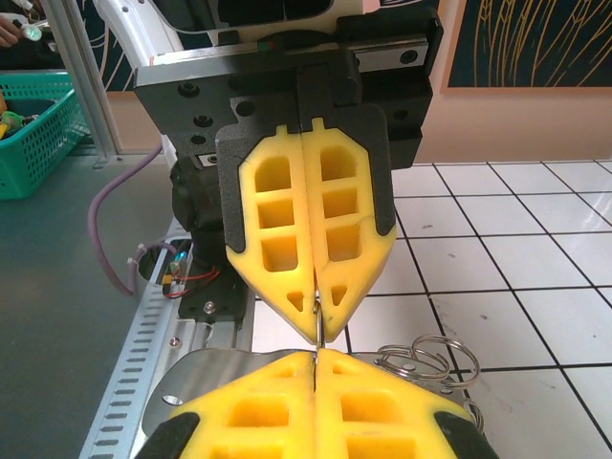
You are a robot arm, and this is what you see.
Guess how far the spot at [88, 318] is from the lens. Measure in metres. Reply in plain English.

Relative to the camera, the spot at [88, 318] sits at a depth of 0.408 m.

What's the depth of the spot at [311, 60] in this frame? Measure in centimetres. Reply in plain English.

The distance from the camera to the spot at [311, 60] is 11.7 cm.

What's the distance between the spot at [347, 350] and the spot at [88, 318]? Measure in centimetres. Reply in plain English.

Measured point to point, the spot at [347, 350] and the spot at [88, 318] are 28.1 cm apart.

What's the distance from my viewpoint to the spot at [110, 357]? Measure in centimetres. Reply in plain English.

In camera coordinates, the spot at [110, 357] has a depth of 37.2 cm.

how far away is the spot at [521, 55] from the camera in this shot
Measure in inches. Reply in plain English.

The estimated depth of the spot at [521, 55] from the camera is 25.2 in.

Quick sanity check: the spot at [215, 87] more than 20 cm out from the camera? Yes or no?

no

